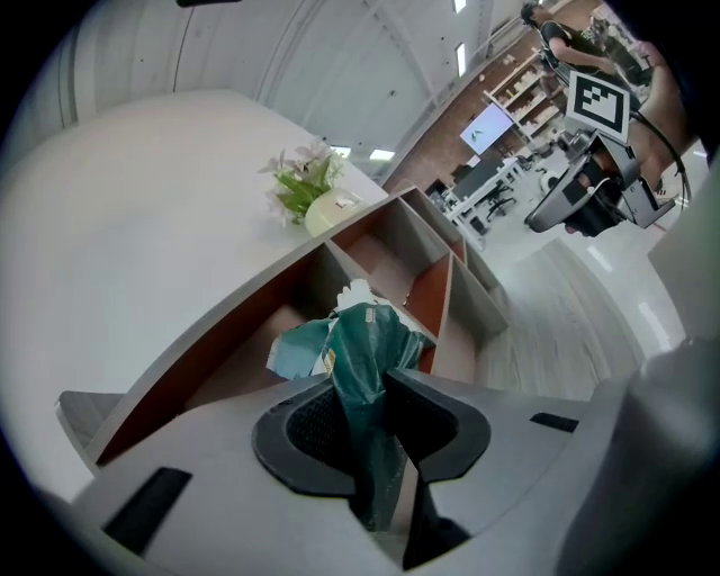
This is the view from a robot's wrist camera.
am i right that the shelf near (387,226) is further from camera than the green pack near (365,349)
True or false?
true
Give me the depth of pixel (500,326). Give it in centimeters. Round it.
48
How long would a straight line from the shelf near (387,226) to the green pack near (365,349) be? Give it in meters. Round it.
0.44
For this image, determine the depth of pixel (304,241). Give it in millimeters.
347
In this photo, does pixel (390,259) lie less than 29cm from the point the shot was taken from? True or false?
false
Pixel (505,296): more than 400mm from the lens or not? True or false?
true
